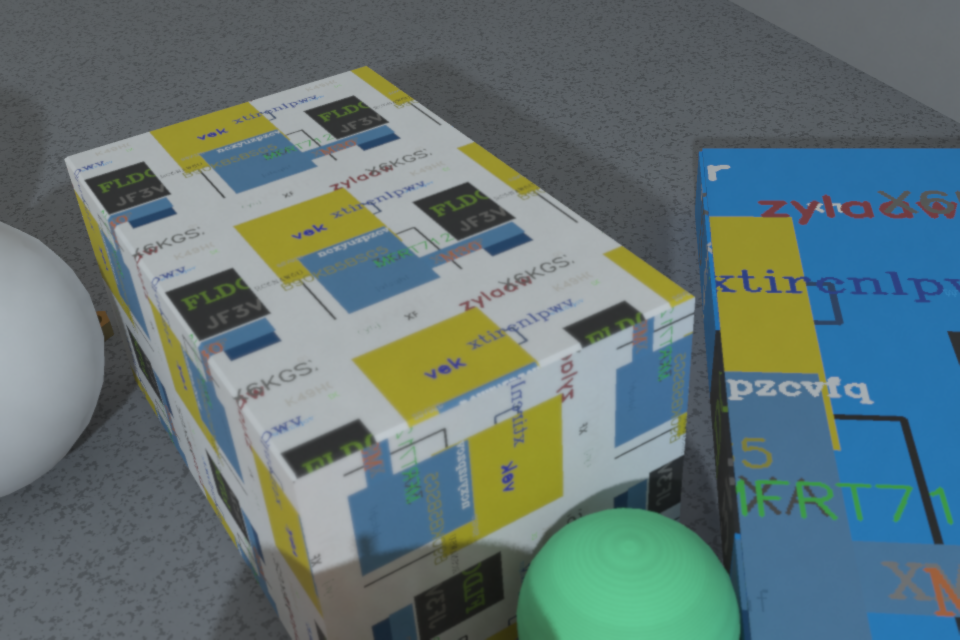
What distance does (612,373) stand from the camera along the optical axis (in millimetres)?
197

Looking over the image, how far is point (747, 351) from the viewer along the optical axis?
0.256 metres

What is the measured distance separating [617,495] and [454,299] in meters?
0.052

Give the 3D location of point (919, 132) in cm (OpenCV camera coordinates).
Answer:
(15.0, -6.4, 38.0)

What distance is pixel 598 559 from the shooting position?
0.617 ft

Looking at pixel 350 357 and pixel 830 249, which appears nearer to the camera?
pixel 350 357

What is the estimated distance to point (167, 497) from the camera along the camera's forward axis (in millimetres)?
261

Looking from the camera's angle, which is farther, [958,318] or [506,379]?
[958,318]

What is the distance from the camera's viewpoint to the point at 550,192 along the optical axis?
14.27 inches

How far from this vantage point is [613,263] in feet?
0.682

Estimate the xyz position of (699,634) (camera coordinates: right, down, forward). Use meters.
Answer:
(0.036, 0.052, 0.184)

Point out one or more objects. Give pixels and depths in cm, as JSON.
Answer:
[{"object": "box", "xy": [384, 353], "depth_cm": 19.0}]

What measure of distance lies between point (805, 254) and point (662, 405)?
0.096 m

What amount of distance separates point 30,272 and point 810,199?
0.661ft

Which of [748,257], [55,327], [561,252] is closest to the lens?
[561,252]

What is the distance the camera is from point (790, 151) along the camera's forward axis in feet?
1.080

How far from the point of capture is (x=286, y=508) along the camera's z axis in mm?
180

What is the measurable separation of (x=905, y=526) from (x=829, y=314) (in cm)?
6.7
